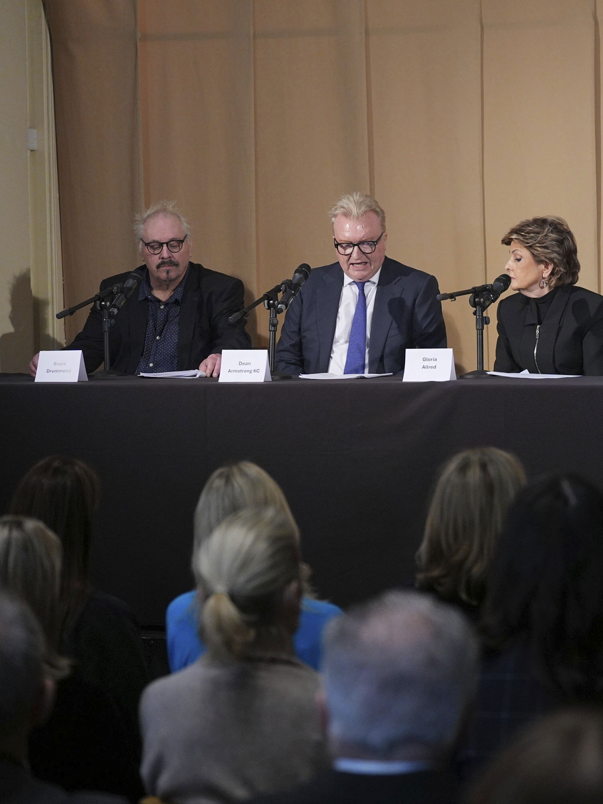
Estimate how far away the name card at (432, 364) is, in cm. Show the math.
Endpoints: (404, 367), (454, 365)
Actual span: about 14.4 cm
Span in pixels = sqrt((454 - 404)^2 + (367 - 365)^2) = 50 px
Focal length: about 4600 px
Depth = focal length * actual span / span in pixels = 4600 * 14.4 / 50 = 1324.8 cm
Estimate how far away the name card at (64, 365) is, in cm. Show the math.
Endpoints: (34, 379), (88, 378)
Actual span: about 15.7 cm
Span in pixels = sqrt((88 - 34)^2 + (379 - 378)^2) = 54 px
Depth = focal length * actual span / span in pixels = 4600 * 15.7 / 54 = 1337.4 cm
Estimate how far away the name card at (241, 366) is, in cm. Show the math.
Endpoints: (218, 376), (271, 376)
Actual span: about 15.2 cm
Span in pixels = 271 - 218 = 53 px
Depth = focal length * actual span / span in pixels = 4600 * 15.2 / 53 = 1319.2 cm
